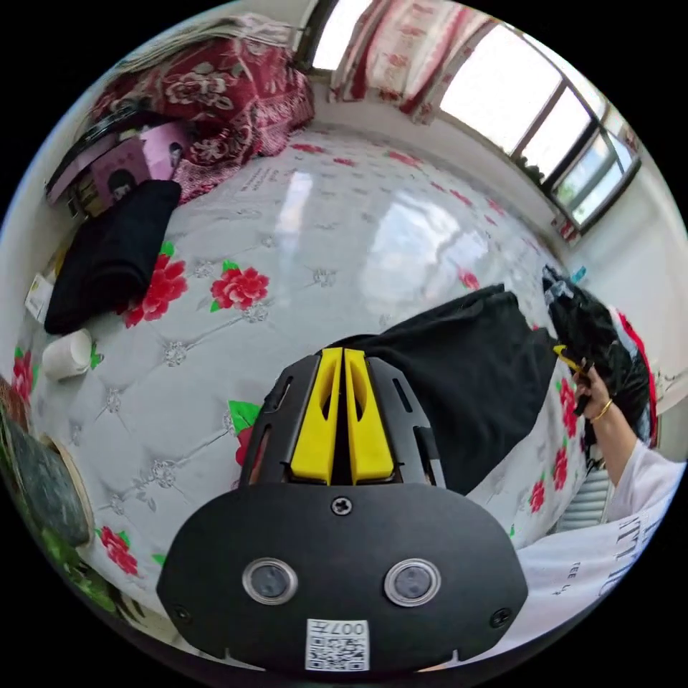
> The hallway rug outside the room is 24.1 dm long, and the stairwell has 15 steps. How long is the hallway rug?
The hallway rug is 24.1 dm long.
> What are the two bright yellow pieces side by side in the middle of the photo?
The gripper's jaws.
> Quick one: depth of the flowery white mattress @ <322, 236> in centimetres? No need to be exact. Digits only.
32
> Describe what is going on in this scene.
A gripper is held over a wide, shiny white surface printed with red flowers, where a dark piece of cloth is spread out. At the right, a person's arm with a gold-coloured bracelet reaches in near a pile of dark fabric. Windows with patterned curtains let in light at the back, and folded bedding is stacked at the upper left.
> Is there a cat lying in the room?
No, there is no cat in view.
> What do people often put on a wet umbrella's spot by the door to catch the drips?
An umbrella stand or tray.
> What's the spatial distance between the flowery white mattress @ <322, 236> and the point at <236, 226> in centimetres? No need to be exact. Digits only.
15
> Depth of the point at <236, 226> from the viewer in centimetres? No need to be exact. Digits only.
28
